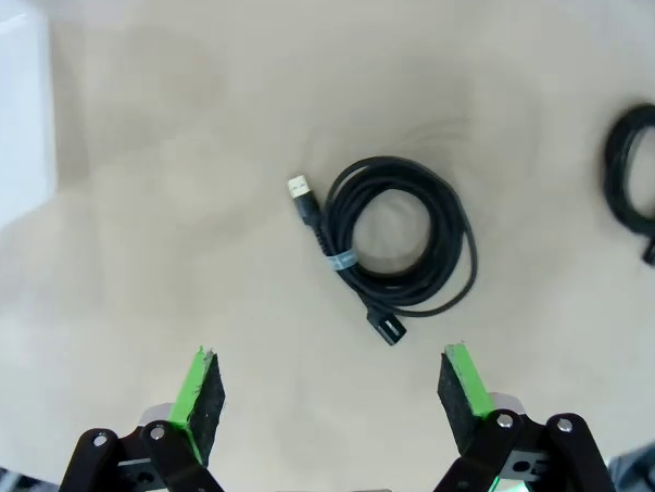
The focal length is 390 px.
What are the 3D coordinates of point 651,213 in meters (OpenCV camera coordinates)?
(0.312, -0.034, 0.287)

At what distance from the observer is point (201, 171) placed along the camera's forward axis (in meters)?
0.272

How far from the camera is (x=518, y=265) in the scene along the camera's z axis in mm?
296

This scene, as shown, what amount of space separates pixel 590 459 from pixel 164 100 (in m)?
0.306

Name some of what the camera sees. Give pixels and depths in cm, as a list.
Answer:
- coil (403,242): 28.8 cm

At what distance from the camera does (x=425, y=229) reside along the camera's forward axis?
11.28 inches

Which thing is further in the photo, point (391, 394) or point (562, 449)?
point (391, 394)

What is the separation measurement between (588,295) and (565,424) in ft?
0.920

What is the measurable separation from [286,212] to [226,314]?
0.307 ft

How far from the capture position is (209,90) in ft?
0.846

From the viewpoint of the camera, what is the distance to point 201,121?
0.263 meters

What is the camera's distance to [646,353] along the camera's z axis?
0.328m

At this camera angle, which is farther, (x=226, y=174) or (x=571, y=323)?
(x=571, y=323)

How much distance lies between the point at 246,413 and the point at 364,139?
249 millimetres

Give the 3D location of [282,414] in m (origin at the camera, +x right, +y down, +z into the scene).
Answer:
(-0.039, 0.148, 0.324)

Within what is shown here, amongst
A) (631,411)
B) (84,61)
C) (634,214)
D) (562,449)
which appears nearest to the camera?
(562,449)

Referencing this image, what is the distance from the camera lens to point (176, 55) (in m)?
0.250

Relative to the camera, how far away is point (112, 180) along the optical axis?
0.886 ft
